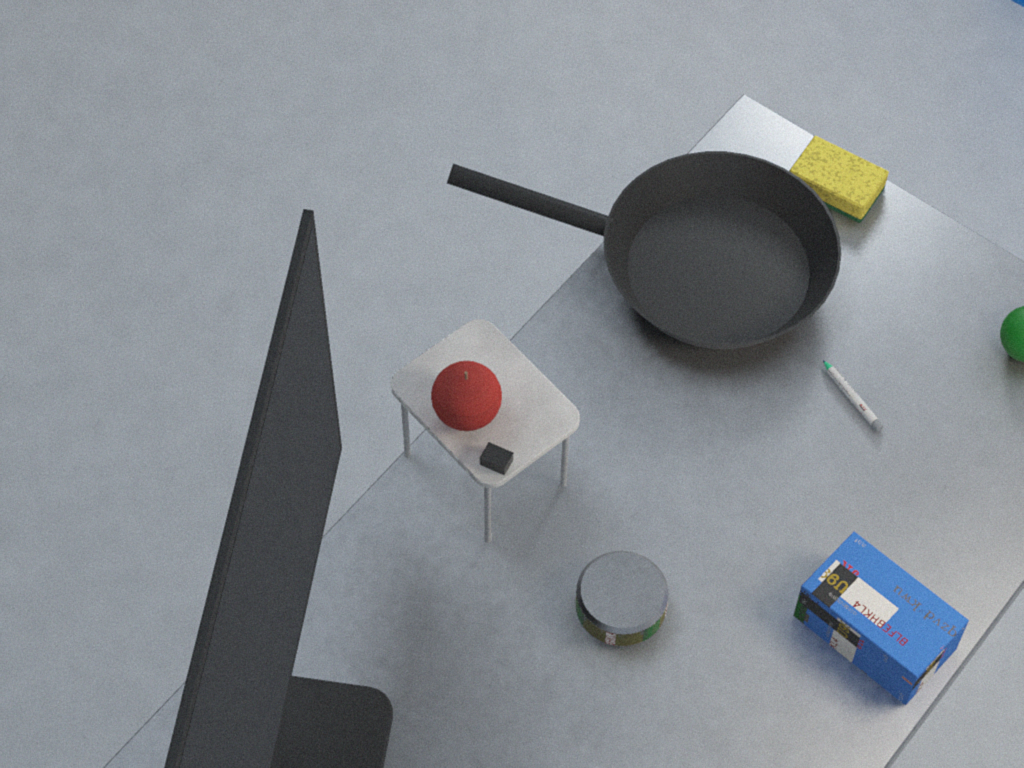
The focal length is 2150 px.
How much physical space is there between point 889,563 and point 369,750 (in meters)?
0.50

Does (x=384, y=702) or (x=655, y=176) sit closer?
(x=384, y=702)

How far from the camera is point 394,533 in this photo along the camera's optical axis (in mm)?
2040

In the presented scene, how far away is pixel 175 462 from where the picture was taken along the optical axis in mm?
2875

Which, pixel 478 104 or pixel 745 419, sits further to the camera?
pixel 478 104

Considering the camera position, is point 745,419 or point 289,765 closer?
point 289,765

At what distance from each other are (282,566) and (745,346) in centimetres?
62.0

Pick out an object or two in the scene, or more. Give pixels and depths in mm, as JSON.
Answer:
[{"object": "box", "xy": [880, 617], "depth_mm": 1926}, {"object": "can", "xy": [621, 598], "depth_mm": 1966}]

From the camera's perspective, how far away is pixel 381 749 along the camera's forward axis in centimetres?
191.4

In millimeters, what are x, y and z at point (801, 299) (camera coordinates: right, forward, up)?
(294, 2179, 86)

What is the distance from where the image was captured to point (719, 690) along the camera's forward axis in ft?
6.42

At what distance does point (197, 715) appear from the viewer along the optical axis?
145.9cm

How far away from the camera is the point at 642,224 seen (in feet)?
7.30

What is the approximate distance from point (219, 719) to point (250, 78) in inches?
72.15

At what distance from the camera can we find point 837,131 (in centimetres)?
317.9

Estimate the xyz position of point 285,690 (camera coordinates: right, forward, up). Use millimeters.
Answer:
(-192, 1819, -260)

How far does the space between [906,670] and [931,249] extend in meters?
0.51

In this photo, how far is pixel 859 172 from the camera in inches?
87.95
